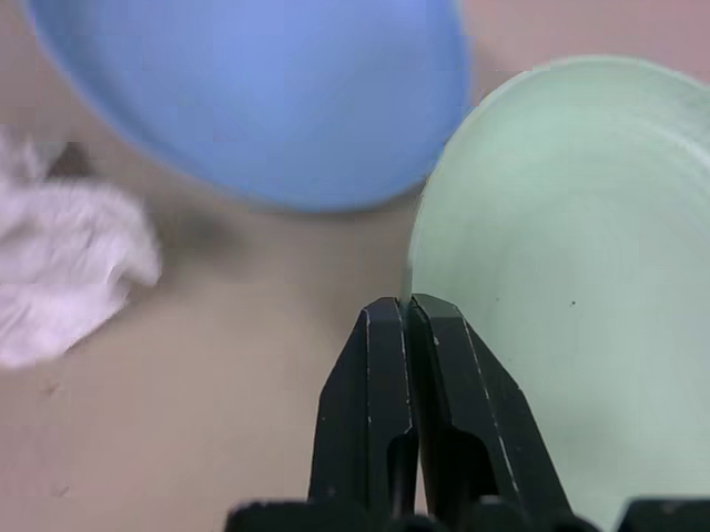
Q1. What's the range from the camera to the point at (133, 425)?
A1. 14.4 cm

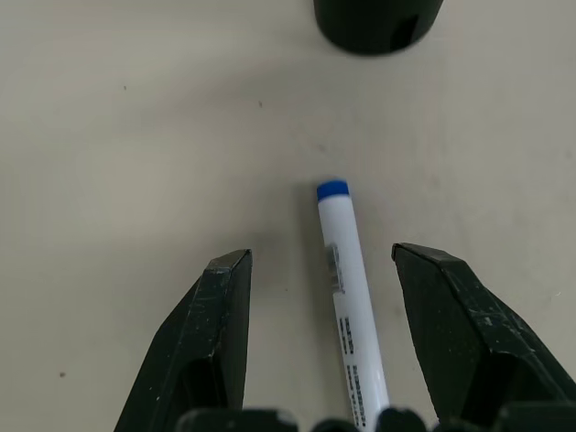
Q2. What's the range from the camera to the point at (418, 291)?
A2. 8.8 cm

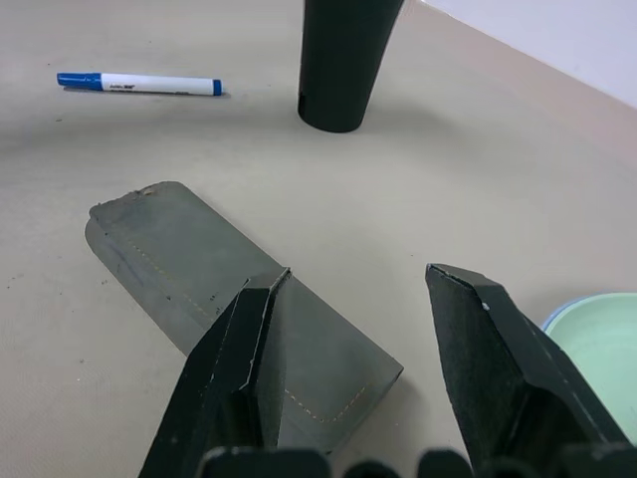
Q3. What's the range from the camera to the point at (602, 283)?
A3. 24.3 cm

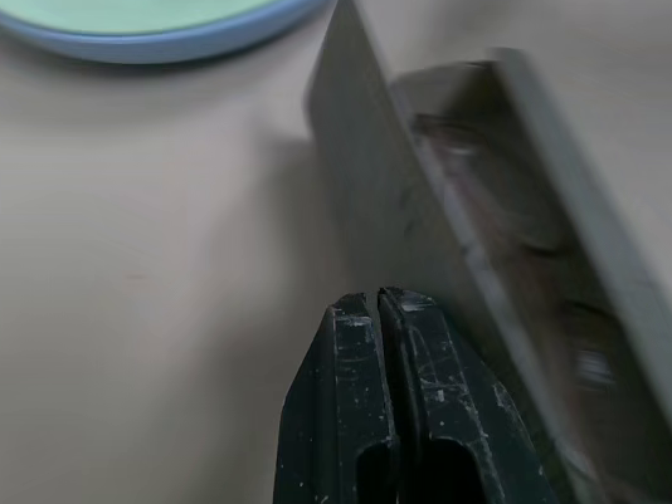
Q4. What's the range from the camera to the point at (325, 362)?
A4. 7.4 cm

